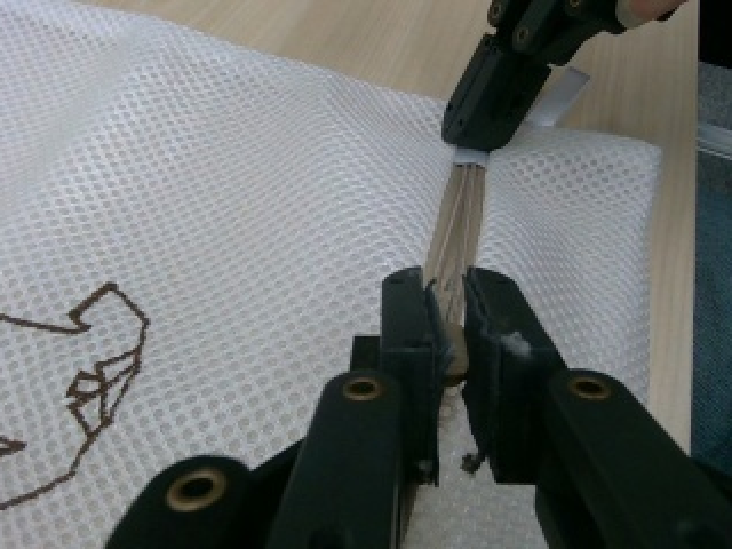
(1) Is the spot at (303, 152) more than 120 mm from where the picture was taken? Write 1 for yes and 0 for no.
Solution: 1
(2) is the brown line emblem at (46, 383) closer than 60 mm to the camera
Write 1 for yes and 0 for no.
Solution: 0
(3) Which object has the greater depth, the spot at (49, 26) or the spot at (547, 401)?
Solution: spot at (49, 26)
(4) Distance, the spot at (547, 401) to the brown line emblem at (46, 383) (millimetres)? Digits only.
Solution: 146
